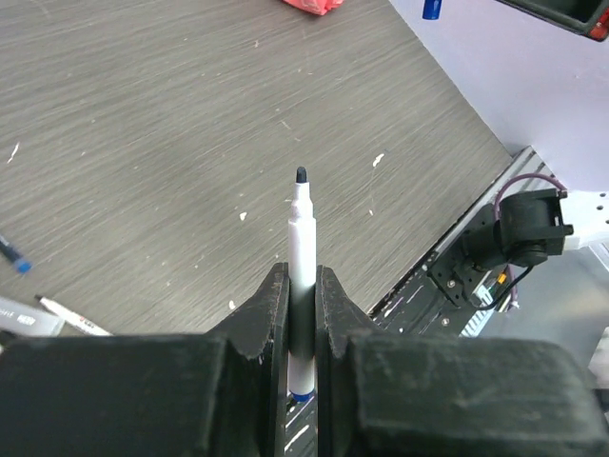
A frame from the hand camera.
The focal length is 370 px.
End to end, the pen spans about 3.2 inches.
